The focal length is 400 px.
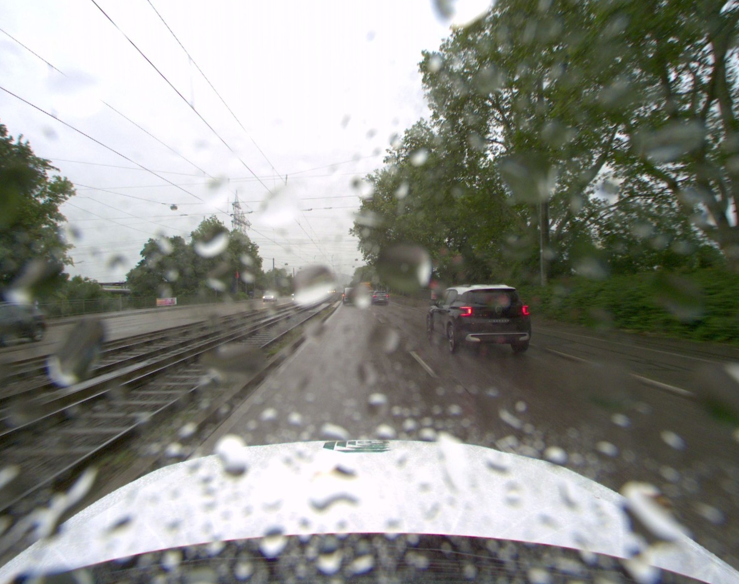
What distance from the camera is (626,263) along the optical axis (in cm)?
1763

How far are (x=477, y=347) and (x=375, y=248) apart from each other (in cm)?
4794

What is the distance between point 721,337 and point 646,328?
8.08ft

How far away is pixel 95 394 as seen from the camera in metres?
7.02

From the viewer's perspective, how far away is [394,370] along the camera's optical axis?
7525mm

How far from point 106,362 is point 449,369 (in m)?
8.91

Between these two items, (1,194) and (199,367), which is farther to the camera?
(1,194)

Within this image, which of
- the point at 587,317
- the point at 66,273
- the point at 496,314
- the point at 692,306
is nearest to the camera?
the point at 496,314

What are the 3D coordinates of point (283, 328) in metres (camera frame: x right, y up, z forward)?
(-4.02, -1.65, 18.49)

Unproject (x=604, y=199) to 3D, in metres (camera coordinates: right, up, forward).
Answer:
(14.94, 5.87, 26.59)

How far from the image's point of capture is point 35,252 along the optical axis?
957 inches

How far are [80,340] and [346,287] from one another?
26.9 meters

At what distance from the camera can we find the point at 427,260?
59.4m

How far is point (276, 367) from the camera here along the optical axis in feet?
25.8

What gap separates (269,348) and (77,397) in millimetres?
5455

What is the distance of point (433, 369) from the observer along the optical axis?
24.9 ft

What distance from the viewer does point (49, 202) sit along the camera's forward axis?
103 feet

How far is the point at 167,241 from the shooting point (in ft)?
204

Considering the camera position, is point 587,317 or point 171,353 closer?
point 171,353

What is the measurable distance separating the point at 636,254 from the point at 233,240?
6515 centimetres

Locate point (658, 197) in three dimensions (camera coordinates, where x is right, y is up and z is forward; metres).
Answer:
(14.11, 4.56, 20.49)

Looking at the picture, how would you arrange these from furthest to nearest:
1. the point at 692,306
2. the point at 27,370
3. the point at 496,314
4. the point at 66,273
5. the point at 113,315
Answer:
the point at 66,273
the point at 113,315
the point at 692,306
the point at 27,370
the point at 496,314

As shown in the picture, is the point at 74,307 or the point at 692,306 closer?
the point at 692,306
